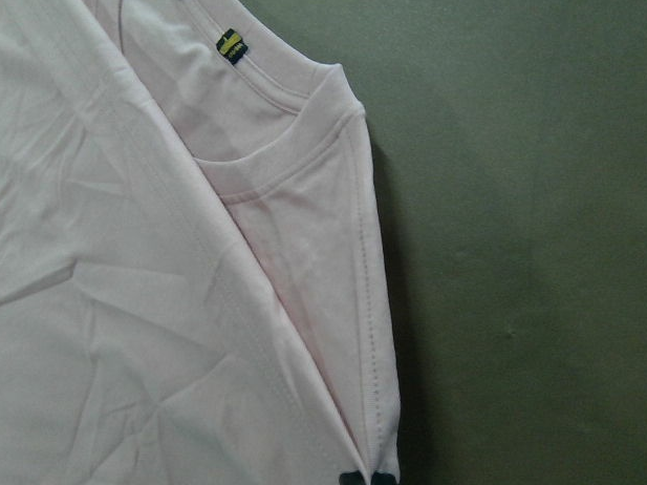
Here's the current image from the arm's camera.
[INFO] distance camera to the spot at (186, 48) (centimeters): 24.5
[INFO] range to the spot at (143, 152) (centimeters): 24.1
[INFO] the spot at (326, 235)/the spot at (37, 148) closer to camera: spot at (326, 235)
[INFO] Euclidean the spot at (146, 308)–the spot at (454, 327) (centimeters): 14.5
